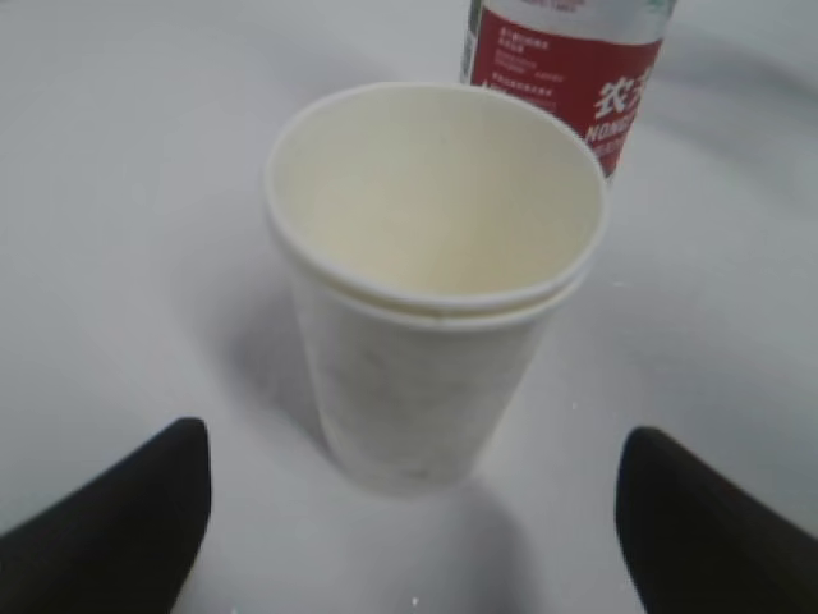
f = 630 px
For the bottle at (578, 58), what's the left/right correction for the gripper?
Just about 44 millimeters to the right.
In this wrist-cam shot, should you move up or down to point straight at the bottle at (578, 58)?
That's a move up.
Robot, how far are your fingertips from the cup at (439, 211)?
It measures 67 millimeters.
How far away from the viewer does the bottle at (578, 58) sit?
Maybe 175 millimeters.
